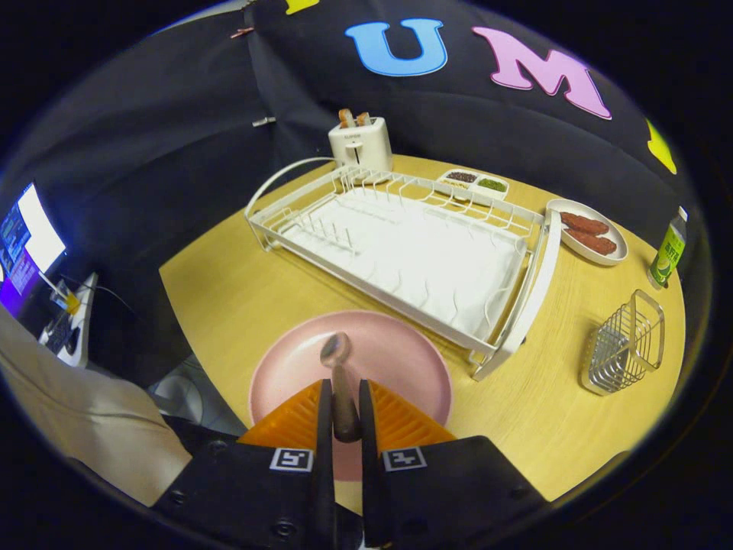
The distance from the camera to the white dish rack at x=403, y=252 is 35.7 cm.
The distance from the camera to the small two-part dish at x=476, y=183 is 48.7 cm.
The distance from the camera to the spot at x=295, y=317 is 30.7 cm.
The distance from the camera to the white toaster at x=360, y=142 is 44.4 cm.
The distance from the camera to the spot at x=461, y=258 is 33.2 cm.
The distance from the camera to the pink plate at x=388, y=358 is 23.9 cm.
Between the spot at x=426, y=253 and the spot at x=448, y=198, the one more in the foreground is the spot at x=426, y=253.
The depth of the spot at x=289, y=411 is 9.9 cm.
